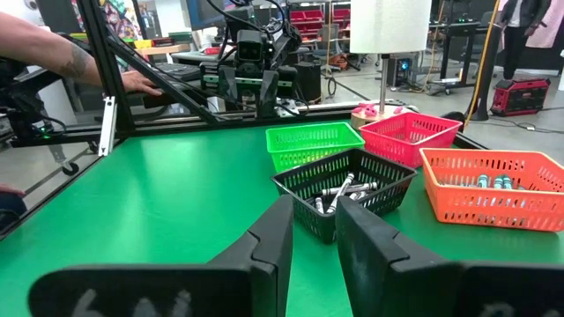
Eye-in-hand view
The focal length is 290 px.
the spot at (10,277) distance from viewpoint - 34 centimetres
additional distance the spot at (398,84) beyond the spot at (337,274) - 322 centimetres
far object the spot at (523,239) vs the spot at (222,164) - the spot at (222,164)
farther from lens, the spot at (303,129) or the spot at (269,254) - the spot at (303,129)
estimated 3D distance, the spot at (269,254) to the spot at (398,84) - 387 centimetres
